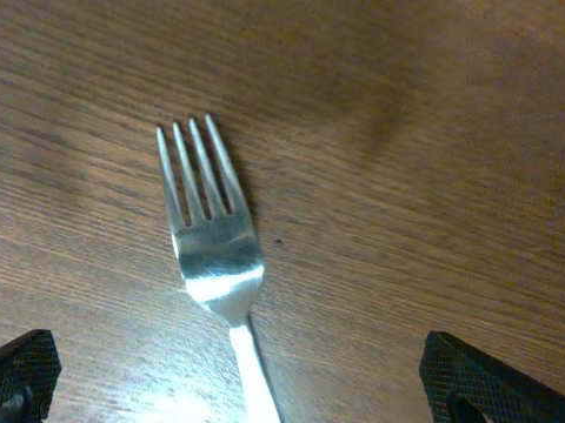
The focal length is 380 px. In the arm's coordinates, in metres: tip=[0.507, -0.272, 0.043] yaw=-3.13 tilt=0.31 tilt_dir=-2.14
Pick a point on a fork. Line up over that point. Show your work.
Fork: at (217, 244)
Spot straight below the gripper: (218, 299)
Gap right in the picture ≈ -0.001 m
Gap up in the picture ≈ 0.018 m
Picture right, in the arm's axes = (cos(yaw), sin(yaw)) = (cos(-3.13), sin(-3.13)) = (-1.000, -0.012)
Picture up, in the arm's axes = (-sin(yaw), cos(yaw)) = (0.012, -1.000)
Move = gap right * picture right + gap up * picture up = -0.001 * (-1.000, -0.012) + 0.018 * (0.012, -1.000) = (0.001, -0.018) m
New position = tip + move = (0.507, -0.272) + (0.001, -0.018) = (0.508, -0.290) m
Length of the move = sqrt(0.001^2 + (-0.018)^2) = 0.018 m
Lined up already (within 0.02 m)? 0.018 < 0.02, so yes
